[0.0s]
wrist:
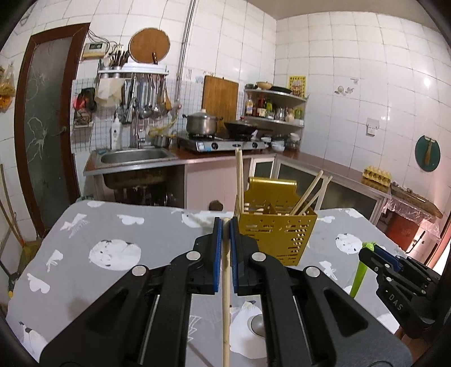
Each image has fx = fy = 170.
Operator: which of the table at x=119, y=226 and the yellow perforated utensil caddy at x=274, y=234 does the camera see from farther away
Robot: the table
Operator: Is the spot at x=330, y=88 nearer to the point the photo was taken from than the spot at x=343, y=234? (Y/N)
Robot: N
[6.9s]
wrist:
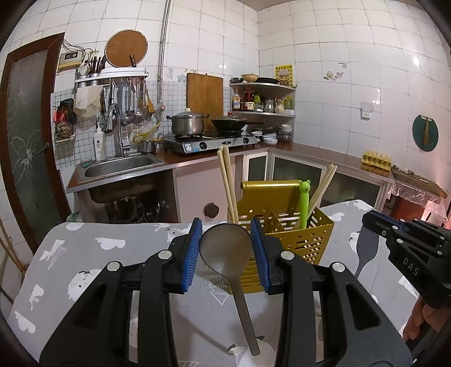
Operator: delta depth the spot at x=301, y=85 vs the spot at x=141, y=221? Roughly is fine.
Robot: roughly 41 cm
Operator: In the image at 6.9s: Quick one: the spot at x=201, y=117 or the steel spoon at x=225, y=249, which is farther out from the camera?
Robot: the spot at x=201, y=117
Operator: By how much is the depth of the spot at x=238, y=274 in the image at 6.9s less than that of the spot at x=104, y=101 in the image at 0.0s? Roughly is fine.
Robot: 82 cm
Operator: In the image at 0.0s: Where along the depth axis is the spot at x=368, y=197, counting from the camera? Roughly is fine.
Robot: roughly 97 cm
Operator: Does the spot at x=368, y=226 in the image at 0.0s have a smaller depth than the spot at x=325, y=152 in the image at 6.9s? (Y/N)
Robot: Y
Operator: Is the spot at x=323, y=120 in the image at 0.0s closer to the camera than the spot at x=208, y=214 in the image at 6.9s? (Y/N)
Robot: N
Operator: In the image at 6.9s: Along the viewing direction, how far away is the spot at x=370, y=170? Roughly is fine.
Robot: roughly 95 cm
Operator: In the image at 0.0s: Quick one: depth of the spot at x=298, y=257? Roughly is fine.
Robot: roughly 32 cm
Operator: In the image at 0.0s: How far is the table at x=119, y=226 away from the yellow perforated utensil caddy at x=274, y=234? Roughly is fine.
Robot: roughly 37 cm
